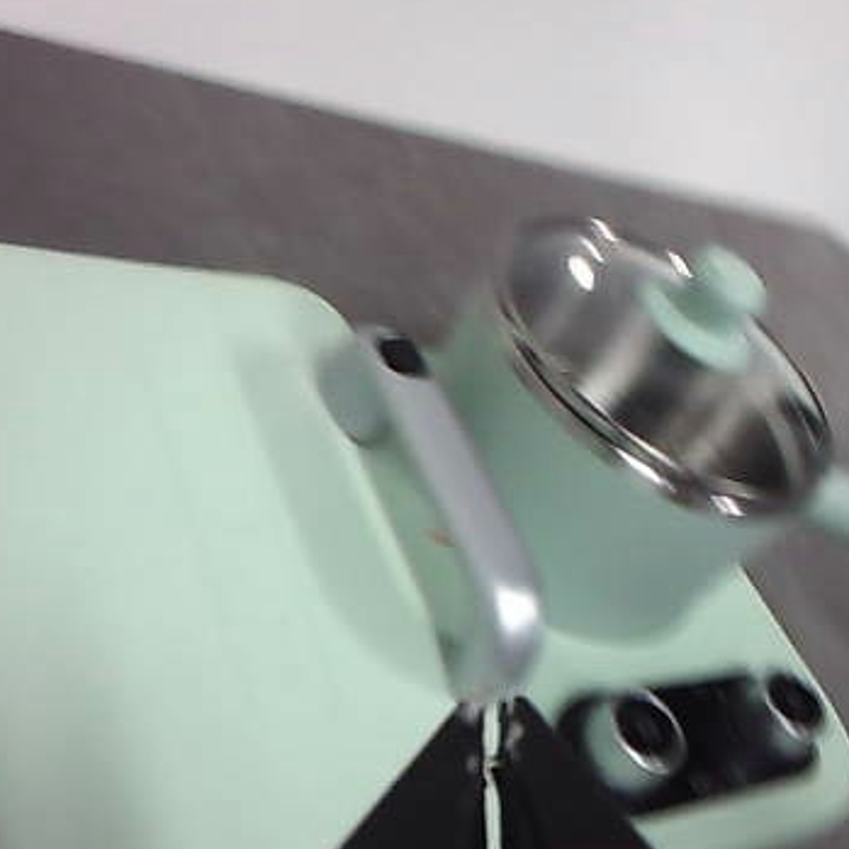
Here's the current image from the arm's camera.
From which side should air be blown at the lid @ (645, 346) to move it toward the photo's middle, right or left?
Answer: right
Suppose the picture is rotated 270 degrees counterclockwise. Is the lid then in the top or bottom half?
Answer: bottom
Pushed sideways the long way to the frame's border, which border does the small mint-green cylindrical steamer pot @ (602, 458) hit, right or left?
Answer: left
